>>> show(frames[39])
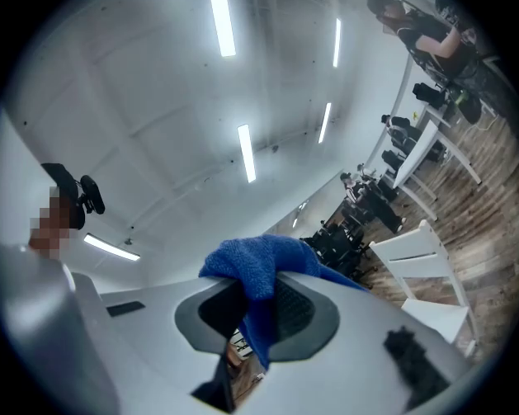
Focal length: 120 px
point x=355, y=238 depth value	231 cm.
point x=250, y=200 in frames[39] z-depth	397 cm.
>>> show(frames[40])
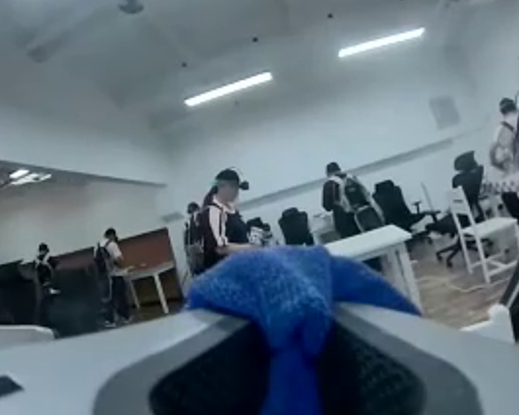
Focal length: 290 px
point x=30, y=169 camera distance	278 cm.
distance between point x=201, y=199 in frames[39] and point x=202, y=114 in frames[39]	215 cm.
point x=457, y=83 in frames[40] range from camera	427 cm.
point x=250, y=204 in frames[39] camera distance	390 cm.
